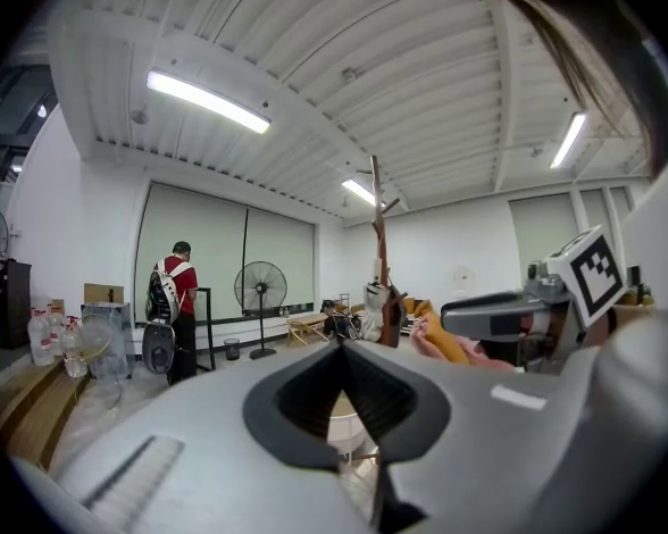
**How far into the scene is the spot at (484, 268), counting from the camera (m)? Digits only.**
2.61

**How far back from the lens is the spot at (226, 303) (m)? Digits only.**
2.64

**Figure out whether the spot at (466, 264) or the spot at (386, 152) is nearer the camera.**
spot at (386, 152)

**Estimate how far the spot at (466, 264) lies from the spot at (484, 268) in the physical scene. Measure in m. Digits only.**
0.36

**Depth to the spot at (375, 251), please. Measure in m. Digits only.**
4.18

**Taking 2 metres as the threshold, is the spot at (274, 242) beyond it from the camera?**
yes

